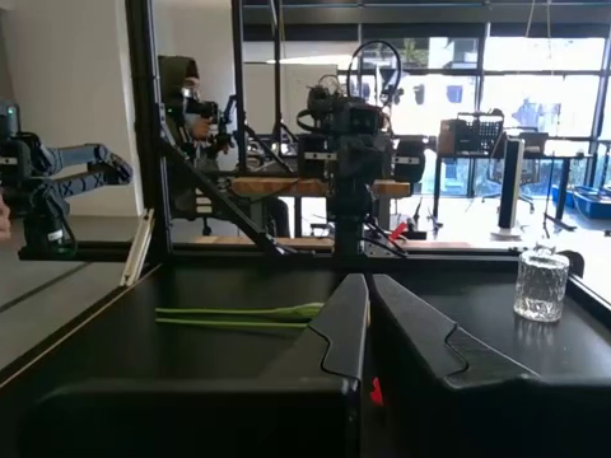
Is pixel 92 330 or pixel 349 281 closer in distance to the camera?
pixel 349 281

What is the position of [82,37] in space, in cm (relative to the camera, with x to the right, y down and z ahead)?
(-187.4, -161.6, 358.5)

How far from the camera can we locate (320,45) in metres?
3.78

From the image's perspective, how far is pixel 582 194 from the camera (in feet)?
12.31

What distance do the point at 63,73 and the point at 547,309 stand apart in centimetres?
419.5

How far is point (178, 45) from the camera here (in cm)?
353.5

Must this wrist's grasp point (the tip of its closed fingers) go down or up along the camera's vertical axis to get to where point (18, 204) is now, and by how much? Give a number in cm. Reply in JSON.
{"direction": "up", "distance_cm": 4.9}

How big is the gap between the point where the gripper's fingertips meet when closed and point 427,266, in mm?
678

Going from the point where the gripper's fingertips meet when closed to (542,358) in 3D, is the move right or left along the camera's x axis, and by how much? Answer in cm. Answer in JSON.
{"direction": "right", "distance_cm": 25.9}

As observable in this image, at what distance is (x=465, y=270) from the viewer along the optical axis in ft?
2.45

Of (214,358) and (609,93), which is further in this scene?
(609,93)

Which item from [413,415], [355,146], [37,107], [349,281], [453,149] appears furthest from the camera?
[37,107]

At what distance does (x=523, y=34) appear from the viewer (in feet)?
11.58

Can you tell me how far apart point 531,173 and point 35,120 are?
175.55 inches

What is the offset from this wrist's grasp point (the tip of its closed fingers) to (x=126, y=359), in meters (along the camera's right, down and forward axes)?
(-0.226, 0.134, 0.389)

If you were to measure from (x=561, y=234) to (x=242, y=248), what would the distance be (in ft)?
12.59

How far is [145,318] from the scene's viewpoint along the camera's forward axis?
23.53 inches

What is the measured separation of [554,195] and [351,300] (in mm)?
4367

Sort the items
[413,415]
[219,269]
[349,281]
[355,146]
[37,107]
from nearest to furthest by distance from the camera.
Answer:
1. [413,415]
2. [349,281]
3. [355,146]
4. [219,269]
5. [37,107]

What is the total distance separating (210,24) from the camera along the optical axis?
345.4 cm

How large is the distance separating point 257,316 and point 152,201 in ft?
1.06

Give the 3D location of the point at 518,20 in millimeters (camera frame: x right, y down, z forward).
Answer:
(1907, -1862, 3509)

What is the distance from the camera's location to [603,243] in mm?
3498

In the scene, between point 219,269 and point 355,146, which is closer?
point 355,146

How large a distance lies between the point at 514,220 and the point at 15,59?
4.47 metres

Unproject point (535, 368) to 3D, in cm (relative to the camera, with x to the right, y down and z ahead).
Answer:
(25.7, 15.6, 44.2)

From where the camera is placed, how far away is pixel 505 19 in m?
3.52
